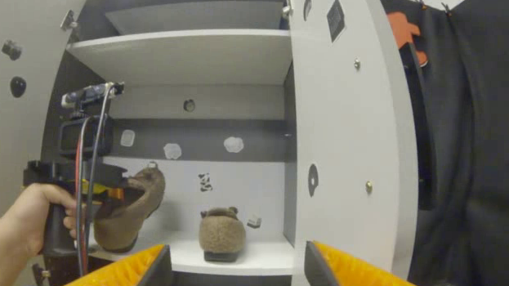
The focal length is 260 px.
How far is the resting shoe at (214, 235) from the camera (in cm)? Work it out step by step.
Physical size ~ 7.6 cm
Edge pixels: (198, 235), (245, 235)
Size in the image = 245 - 198 = 47 px
Distance = focal length * physical size / size in the image = 260 * 7.6 / 47 = 42.0 cm
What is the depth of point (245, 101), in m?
0.688
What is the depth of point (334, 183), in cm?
22.1
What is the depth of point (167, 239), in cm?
52.2
